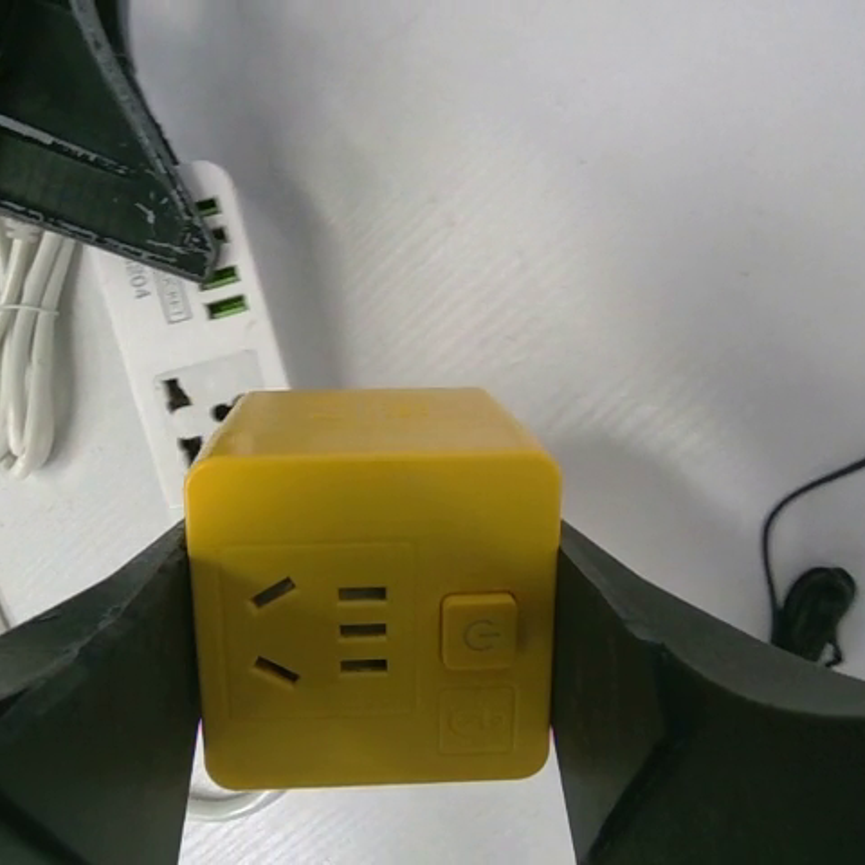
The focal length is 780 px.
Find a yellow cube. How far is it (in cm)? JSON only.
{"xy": [372, 496], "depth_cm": 11.4}
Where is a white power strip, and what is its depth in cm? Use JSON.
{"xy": [191, 328], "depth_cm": 24.9}
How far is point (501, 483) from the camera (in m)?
0.116
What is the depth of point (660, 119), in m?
0.250
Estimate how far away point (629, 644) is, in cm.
9.1
